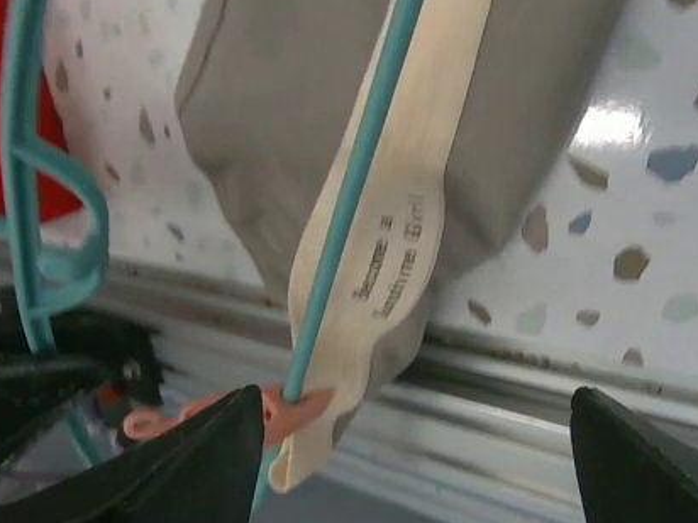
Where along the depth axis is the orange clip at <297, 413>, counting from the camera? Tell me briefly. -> The orange clip at <297, 413> lies at roughly 10.7 inches from the camera.
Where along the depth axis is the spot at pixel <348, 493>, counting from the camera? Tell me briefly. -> The spot at pixel <348, 493> lies at roughly 16.3 inches from the camera.
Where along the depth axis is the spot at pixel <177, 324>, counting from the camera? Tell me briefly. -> The spot at pixel <177, 324> lies at roughly 18.3 inches from the camera.
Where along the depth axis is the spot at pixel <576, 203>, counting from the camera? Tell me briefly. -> The spot at pixel <576, 203> lies at roughly 9.8 inches from the camera.
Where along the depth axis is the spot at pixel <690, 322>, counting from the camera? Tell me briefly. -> The spot at pixel <690, 322> lies at roughly 9.3 inches from the camera.
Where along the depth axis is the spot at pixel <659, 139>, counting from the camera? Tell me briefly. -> The spot at pixel <659, 139> lies at roughly 8.6 inches from the camera.
